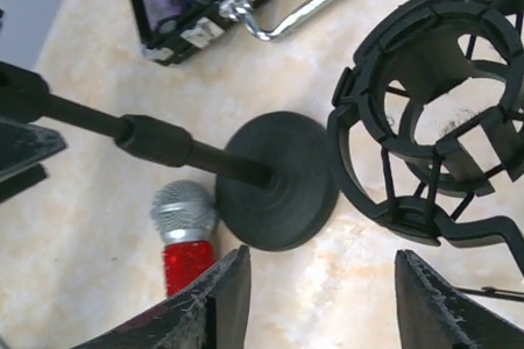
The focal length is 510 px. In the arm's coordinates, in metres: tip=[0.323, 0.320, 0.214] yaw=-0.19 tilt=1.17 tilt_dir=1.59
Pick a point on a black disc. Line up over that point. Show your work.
Black disc: pixel (275, 215)
Where the gripper would land: (464, 290)
Error right in the image ≈ -0.131 m
Error up in the image ≈ 0.056 m
Image right, in the arm's axes = (cos(yaw), sin(yaw)) = (cos(-0.19), sin(-0.19)) = (0.982, -0.189)
Image up, in the arm's axes = (-sin(yaw), cos(yaw)) = (0.189, 0.982)
Move = error right × image right + error up × image up = -0.131 × (0.982, -0.189) + 0.056 × (0.189, 0.982) = (-0.118, 0.080) m
New position = tip + move = (0.323, 0.320) + (-0.118, 0.080) = (0.205, 0.400) m
Length of the move = √((-0.118)² + 0.080²) = 0.143 m
Lined up to begin with (within 0.02 m)? 0.143 ≥ 0.02, so no
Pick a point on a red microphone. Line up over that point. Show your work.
Red microphone: pixel (182, 212)
Where the gripper would land: (464, 290)
Error right in the image ≈ -0.198 m
Error up in the image ≈ 0.060 m
Image right, in the arm's axes = (cos(yaw), sin(yaw)) = (cos(-0.19), sin(-0.19)) = (0.982, -0.189)
Image up, in the arm's axes = (-sin(yaw), cos(yaw)) = (0.189, 0.982)
Move = error right × image right + error up × image up = -0.198 × (0.982, -0.189) + 0.060 × (0.189, 0.982) = (-0.183, 0.096) m
New position = tip + move = (0.323, 0.320) + (-0.183, 0.096) = (0.140, 0.416) m
Length of the move = √((-0.183)² + 0.096²) = 0.207 m
Lined up to begin with (within 0.02 m)? 0.207 ≥ 0.02, so no
